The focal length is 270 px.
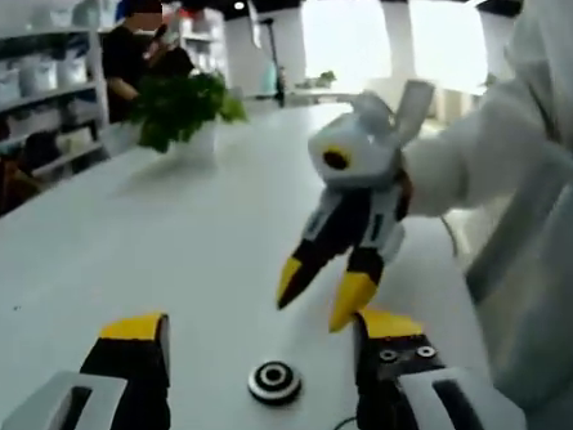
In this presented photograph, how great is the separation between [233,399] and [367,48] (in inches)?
211.69

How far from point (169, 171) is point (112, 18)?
248.3 cm

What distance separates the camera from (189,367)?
8.48 inches

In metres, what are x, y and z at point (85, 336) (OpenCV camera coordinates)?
(-0.223, 0.150, 0.229)

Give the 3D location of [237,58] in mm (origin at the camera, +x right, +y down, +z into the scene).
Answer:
(-880, -2981, 4551)

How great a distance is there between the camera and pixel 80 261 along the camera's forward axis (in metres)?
0.358

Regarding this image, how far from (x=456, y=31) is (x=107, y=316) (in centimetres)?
578.8

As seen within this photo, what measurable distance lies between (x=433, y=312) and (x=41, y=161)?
7.522ft

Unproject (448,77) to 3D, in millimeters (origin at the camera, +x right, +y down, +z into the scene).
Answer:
(3120, -2407, 3968)

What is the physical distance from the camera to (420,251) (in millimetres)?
344

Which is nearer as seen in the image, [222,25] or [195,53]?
[195,53]

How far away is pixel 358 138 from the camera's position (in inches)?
8.33

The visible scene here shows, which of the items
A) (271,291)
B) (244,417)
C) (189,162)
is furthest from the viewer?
(189,162)

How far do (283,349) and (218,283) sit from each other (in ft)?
0.418

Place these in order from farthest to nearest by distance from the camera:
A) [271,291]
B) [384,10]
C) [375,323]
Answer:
[384,10]
[271,291]
[375,323]

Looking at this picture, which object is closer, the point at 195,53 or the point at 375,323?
the point at 375,323

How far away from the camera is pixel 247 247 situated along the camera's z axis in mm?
390

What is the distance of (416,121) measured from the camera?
0.895 meters

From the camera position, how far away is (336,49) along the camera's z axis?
14.314 feet

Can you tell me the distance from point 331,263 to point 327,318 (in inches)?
3.62

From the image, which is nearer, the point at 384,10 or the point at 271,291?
the point at 271,291

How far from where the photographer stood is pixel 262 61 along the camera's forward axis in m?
4.487

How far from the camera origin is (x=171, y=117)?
647 mm
